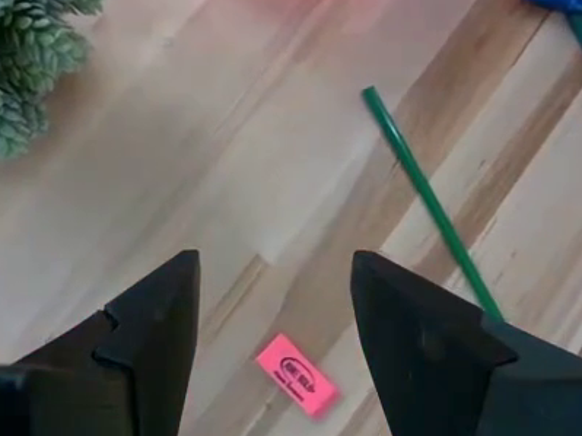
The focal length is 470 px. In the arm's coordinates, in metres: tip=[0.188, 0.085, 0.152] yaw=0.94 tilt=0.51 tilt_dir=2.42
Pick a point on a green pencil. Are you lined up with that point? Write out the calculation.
Green pencil: at (431, 203)
Spot straight below the gripper: (246, 271)
Offset right in the image ≈ 0.112 m
Offset up in the image ≈ 0.040 m
Image right, in the arm's axes = (cos(yaw), sin(yaw)) = (cos(0.94), sin(0.94)) = (0.590, 0.808)
Image up, in the arm's axes = (-sin(yaw), cos(yaw)) = (-0.808, 0.590)
Move = offset right · image right + offset up · image up = 0.112 · (0.590, 0.808) + 0.040 · (-0.808, 0.590) = (0.034, 0.114) m
Goal = tip + move = (0.188, 0.085) + (0.034, 0.114) = (0.222, 0.199) m
Distance to move = √(0.034² + 0.114²) = 0.119 m
Lined up (within 0.02 m)? 0.119 ≥ 0.02, so no
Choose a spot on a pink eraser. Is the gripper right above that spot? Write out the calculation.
Pink eraser: at (298, 374)
Spot straight below the gripper: (246, 271)
Offset right in the image ≈ 0.029 m
Offset up in the image ≈ -0.058 m
Image right, in the arm's axes = (cos(yaw), sin(yaw)) = (cos(0.94), sin(0.94)) = (0.590, 0.808)
Image up, in the arm's axes = (-sin(yaw), cos(yaw)) = (-0.808, 0.590)
Move = offset right · image right + offset up · image up = 0.029 · (0.590, 0.808) + (-0.058) · (-0.808, 0.590) = (0.064, -0.011) m
Goal = tip + move = (0.188, 0.085) + (0.064, -0.011) = (0.252, 0.074) m
Distance to move = √(0.064² + (-0.011)²) = 0.065 m
Lined up (within 0.02 m)? 0.065 ≥ 0.02, so no
